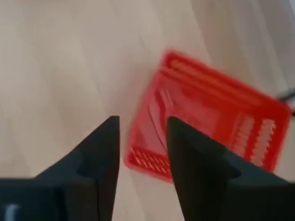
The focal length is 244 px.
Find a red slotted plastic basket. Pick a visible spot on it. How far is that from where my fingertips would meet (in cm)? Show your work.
Where the fingertips would meet: at (144, 125), depth ≈ 10.9 cm
Red slotted plastic basket: at (205, 124), depth ≈ 29.1 cm
Forward = object depth - fingertip depth = 29.1 - 10.9 = 18.2 cm
Right of the fingertips ≈ 9.1 cm
Down from the fingertips ≈ 3.0 cm
Total distance = √(forward² + right² + down²) = √(18.2² + 9.1² + 3.0²) = 20.6 cm
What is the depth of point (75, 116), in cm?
26.2
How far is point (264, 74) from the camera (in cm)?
31.4
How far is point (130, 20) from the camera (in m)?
0.28
